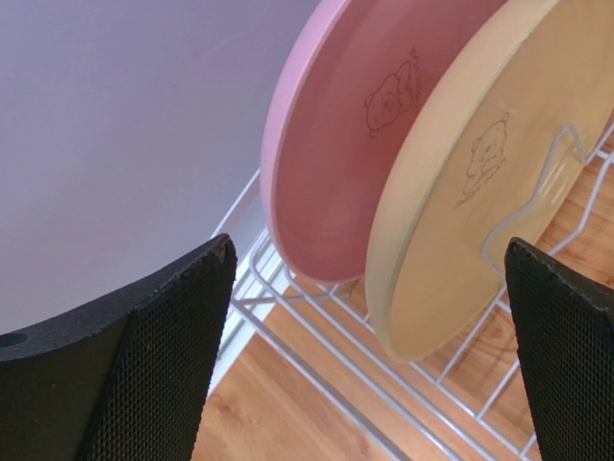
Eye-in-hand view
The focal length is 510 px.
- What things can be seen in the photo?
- Two plates, a wire rack, a wooden surface, a pale wall and black gripper fingers
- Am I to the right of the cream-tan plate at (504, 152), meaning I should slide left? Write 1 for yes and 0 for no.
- 0
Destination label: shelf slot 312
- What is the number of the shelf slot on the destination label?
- The destination label gives shelf slot 312.
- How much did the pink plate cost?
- Can't tell from the photo
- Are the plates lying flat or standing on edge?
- Standing on edge
